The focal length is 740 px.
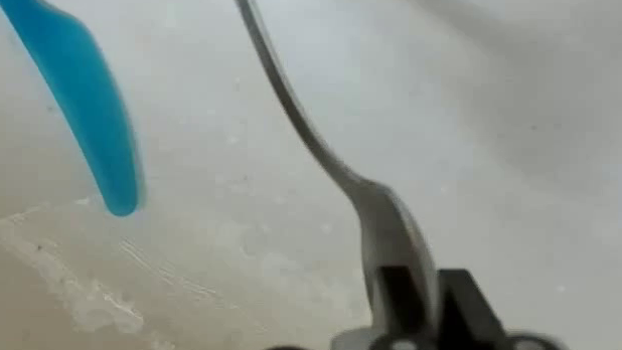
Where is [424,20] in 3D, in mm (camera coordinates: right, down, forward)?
(37, -51, 252)

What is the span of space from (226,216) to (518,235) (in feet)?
0.34

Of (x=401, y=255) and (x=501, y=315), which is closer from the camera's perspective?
(x=401, y=255)

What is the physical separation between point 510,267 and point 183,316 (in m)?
0.12

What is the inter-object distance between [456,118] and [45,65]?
14.9 cm

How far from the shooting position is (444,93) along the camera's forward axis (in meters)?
0.25

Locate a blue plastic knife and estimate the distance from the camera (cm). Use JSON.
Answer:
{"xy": [67, 66], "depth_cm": 27.2}

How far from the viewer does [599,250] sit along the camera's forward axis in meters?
0.25

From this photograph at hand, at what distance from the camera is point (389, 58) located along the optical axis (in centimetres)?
25.5

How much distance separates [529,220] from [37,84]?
18.4cm

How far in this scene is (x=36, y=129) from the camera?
0.28m

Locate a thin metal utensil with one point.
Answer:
(280, 70)

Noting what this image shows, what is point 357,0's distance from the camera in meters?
0.26

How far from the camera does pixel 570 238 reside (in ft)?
0.82

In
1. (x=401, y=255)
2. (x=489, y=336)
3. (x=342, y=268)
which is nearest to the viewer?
(x=489, y=336)

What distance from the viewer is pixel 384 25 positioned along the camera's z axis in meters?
0.25

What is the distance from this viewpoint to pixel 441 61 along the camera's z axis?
252 millimetres

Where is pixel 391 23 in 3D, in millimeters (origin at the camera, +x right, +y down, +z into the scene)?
(27, -50, 254)

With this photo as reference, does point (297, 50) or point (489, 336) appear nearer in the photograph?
point (489, 336)
